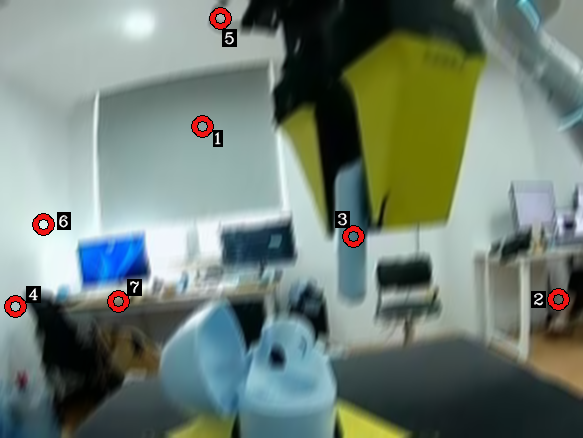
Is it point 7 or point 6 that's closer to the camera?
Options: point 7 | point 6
point 7
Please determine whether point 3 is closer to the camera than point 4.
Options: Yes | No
Yes
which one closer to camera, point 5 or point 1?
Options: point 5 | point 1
point 5
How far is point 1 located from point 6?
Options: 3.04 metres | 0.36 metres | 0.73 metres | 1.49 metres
1.49 metres
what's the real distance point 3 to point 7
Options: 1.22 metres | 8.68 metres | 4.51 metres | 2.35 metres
2.35 metres
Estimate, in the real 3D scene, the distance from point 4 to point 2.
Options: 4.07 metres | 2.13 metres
4.07 metres
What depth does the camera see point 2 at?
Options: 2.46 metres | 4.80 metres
2.46 metres
